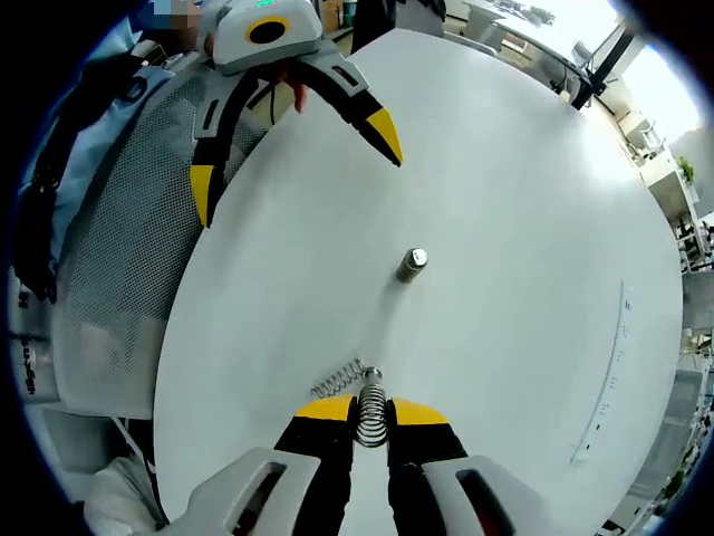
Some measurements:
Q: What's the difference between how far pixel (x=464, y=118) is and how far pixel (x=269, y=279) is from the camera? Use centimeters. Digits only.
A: 3.5
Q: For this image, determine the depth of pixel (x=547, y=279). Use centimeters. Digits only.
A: 21.1
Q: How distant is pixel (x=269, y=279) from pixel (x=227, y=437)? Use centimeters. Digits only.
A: 18.4
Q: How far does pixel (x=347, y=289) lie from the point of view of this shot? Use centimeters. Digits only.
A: 21.0
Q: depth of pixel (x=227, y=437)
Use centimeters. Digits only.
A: 18.5
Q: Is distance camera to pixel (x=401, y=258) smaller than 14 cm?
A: no
